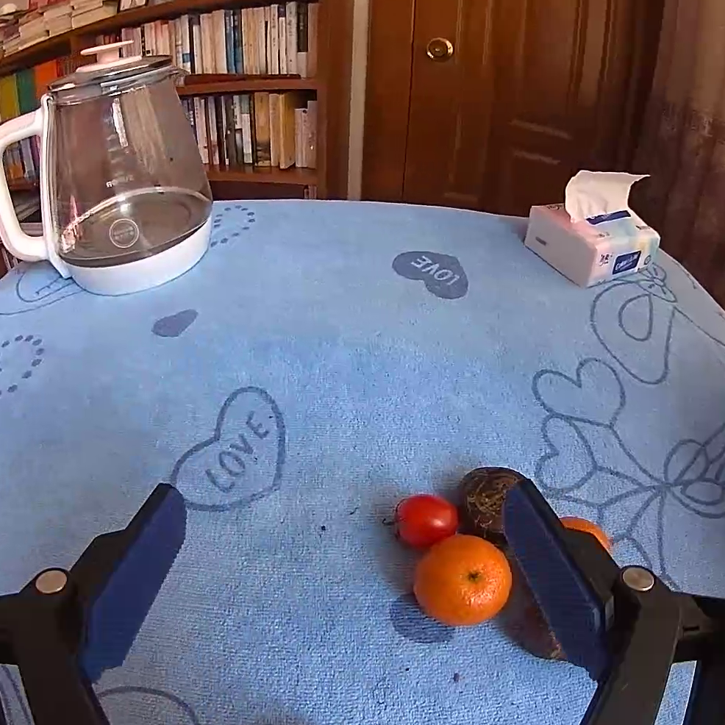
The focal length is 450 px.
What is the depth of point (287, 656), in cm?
15.5
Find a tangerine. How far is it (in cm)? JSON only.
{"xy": [462, 579], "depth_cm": 15.6}
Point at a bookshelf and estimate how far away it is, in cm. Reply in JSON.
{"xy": [231, 84], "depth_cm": 101.1}
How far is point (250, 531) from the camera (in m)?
0.199
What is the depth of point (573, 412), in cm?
25.9
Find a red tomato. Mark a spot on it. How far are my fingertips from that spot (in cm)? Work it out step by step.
Where the fingertips would meet: at (343, 480), depth ≈ 13.1 cm
Red tomato: at (426, 520), depth ≈ 18.5 cm
Forward = object depth − fingertip depth = 18.5 − 13.1 = 5.4 cm
Right of the fingertips ≈ 3.6 cm
Down from the fingertips ≈ 3.3 cm
Distance = √(forward² + right² + down²) = √(5.4² + 3.6² + 3.3²) = 7.3 cm
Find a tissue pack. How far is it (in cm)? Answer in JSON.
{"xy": [591, 239], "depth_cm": 35.6}
